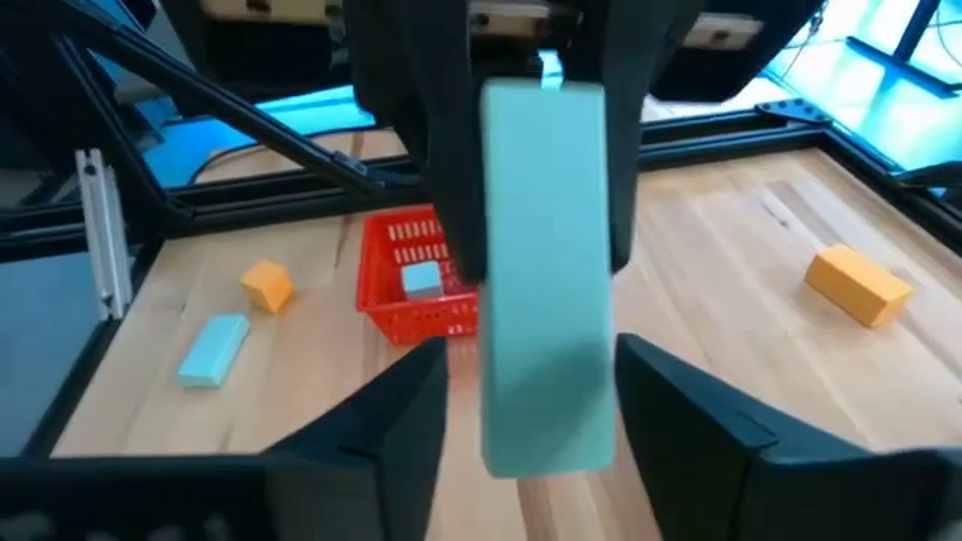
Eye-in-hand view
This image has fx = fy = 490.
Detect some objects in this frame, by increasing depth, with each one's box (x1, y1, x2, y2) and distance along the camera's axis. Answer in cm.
- light blue block: [479, 80, 616, 478], 11.1 cm
- orange block: [806, 245, 912, 328], 36.8 cm
- light blue block: [177, 314, 250, 388], 37.9 cm
- light blue block: [401, 261, 443, 301], 39.7 cm
- orange block: [240, 260, 293, 314], 40.9 cm
- red plastic basket: [356, 206, 478, 344], 42.9 cm

